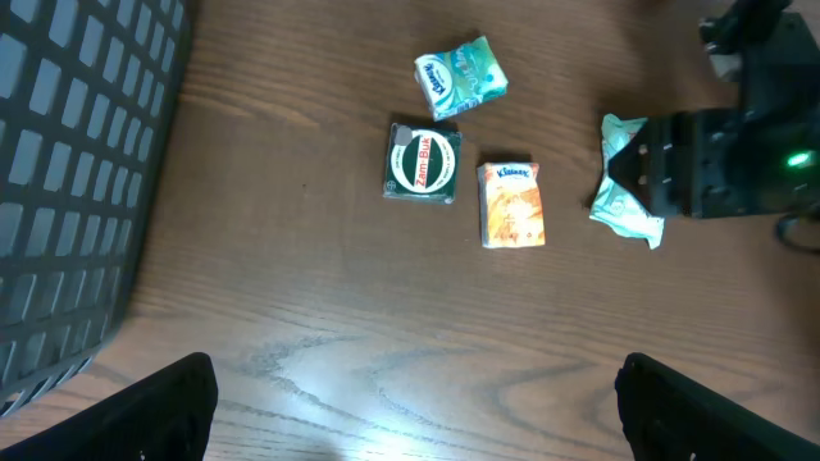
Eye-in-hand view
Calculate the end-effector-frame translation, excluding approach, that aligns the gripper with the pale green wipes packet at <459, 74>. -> 39mm to the right; 36mm up.
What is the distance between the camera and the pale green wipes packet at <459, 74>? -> 357mm.
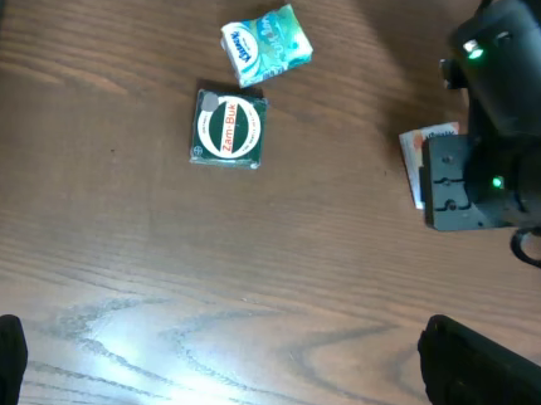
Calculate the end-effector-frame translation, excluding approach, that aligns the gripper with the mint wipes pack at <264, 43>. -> 40mm to the right; 35mm up.
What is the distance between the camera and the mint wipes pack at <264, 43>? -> 357mm.
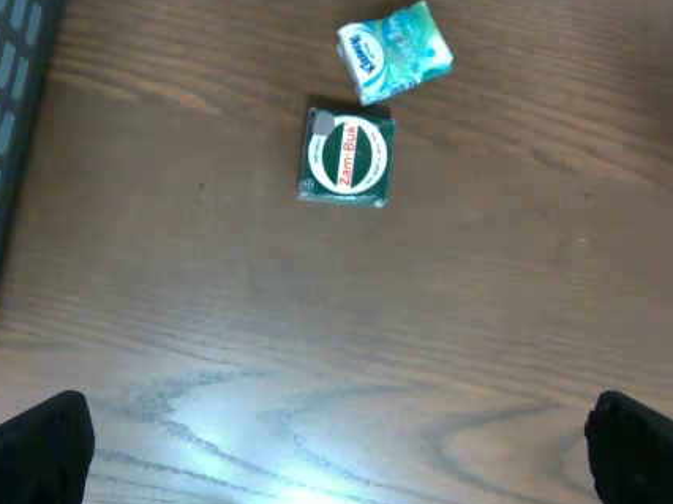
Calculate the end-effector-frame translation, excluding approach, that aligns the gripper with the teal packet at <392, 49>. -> 39mm to the right; 35mm up.
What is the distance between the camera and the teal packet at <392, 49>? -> 358mm.
